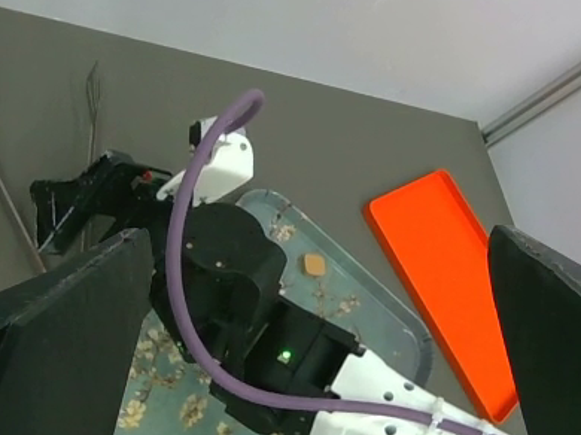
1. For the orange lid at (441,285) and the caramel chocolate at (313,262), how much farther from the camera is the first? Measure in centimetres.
11.6 centimeters
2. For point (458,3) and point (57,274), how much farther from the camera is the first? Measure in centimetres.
61.8 centimeters
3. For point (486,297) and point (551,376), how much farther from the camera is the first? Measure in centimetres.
73.1 centimeters
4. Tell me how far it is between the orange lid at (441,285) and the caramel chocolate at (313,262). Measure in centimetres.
21.8 centimeters
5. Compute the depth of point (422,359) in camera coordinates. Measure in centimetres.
72.1 centimeters
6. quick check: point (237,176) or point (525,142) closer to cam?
point (237,176)
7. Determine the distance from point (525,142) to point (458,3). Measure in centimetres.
38.0 centimeters
